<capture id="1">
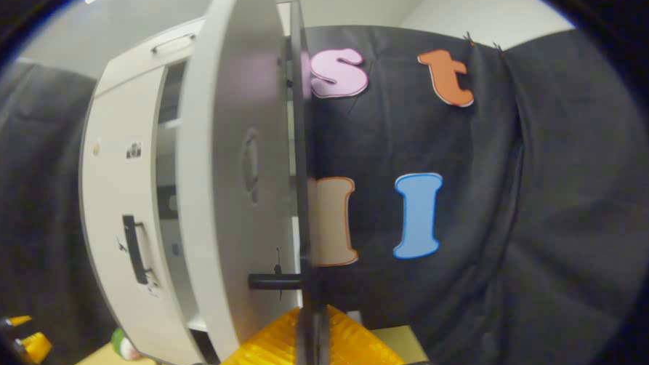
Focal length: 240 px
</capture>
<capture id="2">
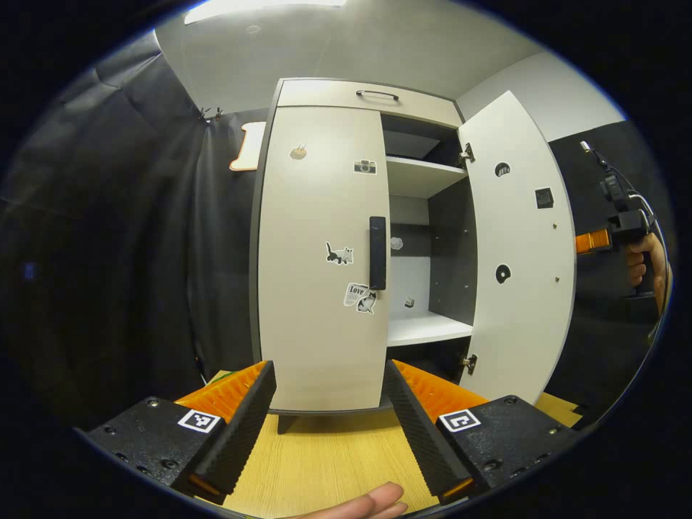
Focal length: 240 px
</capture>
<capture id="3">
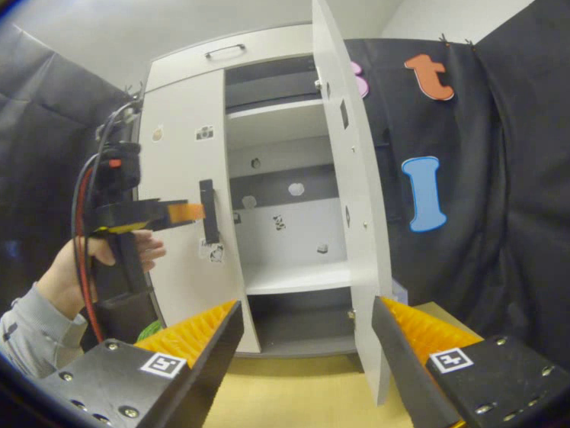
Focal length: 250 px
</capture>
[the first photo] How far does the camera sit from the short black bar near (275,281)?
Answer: approximately 10.8 centimeters
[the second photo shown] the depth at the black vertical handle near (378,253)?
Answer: approximately 40.1 centimeters
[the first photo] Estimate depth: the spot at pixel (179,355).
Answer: approximately 31.9 centimeters
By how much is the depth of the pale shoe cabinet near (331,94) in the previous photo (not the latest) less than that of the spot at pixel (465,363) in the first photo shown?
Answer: 20.0 centimeters
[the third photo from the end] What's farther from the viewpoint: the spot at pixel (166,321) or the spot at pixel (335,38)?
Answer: the spot at pixel (335,38)
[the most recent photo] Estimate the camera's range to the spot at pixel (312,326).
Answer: approximately 66.1 centimeters
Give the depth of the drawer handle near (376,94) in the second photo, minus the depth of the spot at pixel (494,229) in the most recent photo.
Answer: -19.8 centimeters
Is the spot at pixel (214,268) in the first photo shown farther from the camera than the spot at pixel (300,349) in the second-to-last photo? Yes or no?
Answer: no
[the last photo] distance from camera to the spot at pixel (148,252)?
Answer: approximately 34.5 centimeters
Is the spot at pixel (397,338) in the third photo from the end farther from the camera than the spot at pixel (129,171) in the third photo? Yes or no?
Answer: yes
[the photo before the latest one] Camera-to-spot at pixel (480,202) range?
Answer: approximately 46.5 centimeters
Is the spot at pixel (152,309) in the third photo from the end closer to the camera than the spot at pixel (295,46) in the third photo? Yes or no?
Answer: yes
